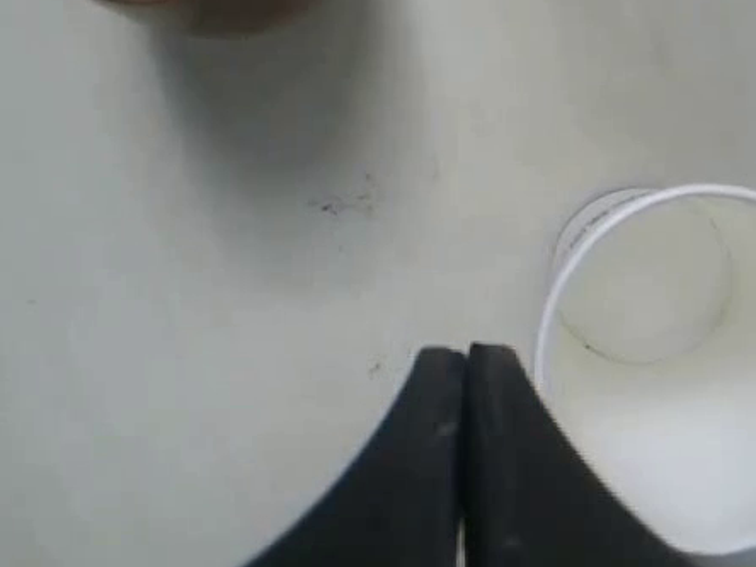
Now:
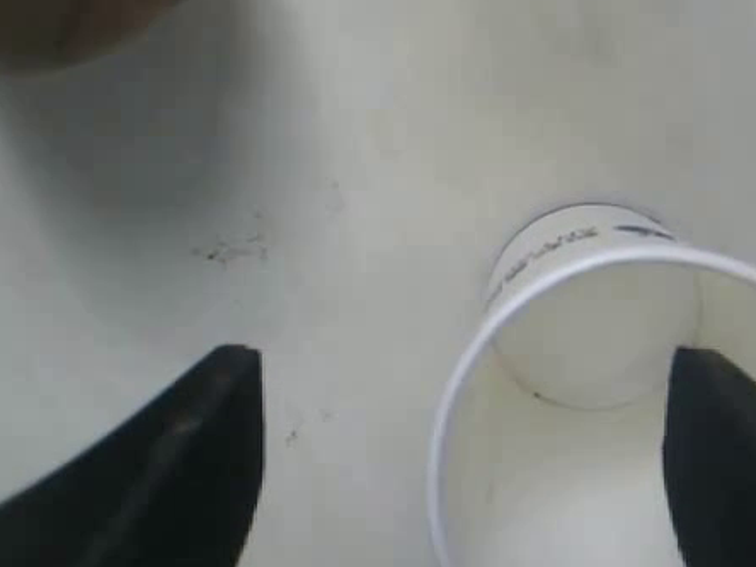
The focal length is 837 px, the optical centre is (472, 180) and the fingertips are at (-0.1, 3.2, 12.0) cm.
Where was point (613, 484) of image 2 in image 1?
[658, 419]
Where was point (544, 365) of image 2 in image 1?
[598, 317]
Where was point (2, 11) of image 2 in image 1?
out of view
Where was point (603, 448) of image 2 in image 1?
[648, 389]
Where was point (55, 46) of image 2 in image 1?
[264, 11]
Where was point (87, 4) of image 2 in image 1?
out of view
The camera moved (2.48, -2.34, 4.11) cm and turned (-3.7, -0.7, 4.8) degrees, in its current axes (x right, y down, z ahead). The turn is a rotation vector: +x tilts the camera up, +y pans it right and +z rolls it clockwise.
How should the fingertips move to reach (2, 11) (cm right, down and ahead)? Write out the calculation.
In image 1: out of view, so can't triangulate
Estimated depth ≈ 13.2 cm
Right of the camera = (x - centre x) · depth / focal length = (2 - 472) · 13.2 / 837 = -7.4 cm
Down from the camera = (y - centre y) · depth / focal length = (11 - 180) · 13.2 / 837 = -2.7 cm
Offset = (right, down, depth) - fingertips = (-7.4, -2.7, 13.2) - (-0.1, 3.2, 12.0) = (-7.3, -5.9, 1.2) cm
Between the fingers? no
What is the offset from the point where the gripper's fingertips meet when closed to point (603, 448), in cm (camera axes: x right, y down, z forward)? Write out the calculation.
In image 1: (648, 389)
Lens distortion: small
Without the rotation = (648, 389) rotated by (3.7, 0.7, -4.8) degrees = (671, 317)
Parallax in y = 317 - 448 = -131 px
Pixels from centre = 317 - 180 = 137 px
Depth = (focal length · move down - pixels from centre · move ahead) / parallax = (837 · (-2.34) - 137 · 4.11) / (-131) = (-1958.58 - 563.07) / (-131) = -2521.65 / (-131) = 19.2 cm
Right of the camera = (x - centre x) · depth / focal length = (603 - 472) · 19.2 / 837 = 3.0 cm
Down from the camera = (y - centre y) · depth / focal length = (448 - 180) · 19.2 / 837 = 6.1 cm
Offset = (right, down, depth) - fingertips = (3.0, 6.1, 19.2) - (-0.1, 3.2, 12.0) = (3.1, 2.9, 7.2) cm
Between the fingers? no
